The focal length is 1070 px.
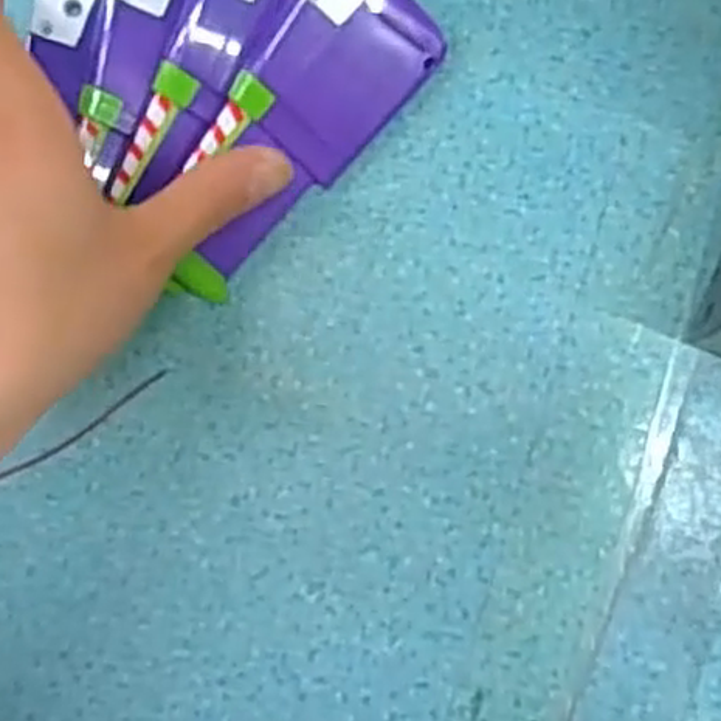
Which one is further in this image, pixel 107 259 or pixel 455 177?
pixel 455 177

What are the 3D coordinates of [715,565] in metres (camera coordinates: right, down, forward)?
(0.110, 0.063, 0.331)

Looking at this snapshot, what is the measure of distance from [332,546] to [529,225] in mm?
123

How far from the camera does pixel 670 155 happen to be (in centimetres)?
34.4

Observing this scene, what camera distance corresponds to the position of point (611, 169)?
0.347m

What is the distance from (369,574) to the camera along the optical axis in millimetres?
349

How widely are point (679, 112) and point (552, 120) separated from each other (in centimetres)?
4.1

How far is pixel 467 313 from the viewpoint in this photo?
13.77 inches

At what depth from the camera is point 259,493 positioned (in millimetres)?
355

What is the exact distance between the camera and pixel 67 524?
1.192ft

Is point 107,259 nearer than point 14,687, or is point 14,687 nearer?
point 107,259

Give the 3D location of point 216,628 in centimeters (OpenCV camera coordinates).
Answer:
(-4.7, 8.8, 35.3)

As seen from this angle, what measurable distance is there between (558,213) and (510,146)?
0.028 metres

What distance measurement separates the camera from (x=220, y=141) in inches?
13.37

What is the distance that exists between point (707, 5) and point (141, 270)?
20.3 cm

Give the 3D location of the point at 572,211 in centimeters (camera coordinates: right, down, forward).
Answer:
(7.0, -4.9, 34.8)

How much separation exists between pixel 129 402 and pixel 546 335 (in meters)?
0.142

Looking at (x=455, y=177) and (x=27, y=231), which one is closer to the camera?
(x=27, y=231)

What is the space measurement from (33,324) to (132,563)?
0.111 meters

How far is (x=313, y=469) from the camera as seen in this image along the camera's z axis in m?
0.353

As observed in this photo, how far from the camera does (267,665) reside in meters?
0.350
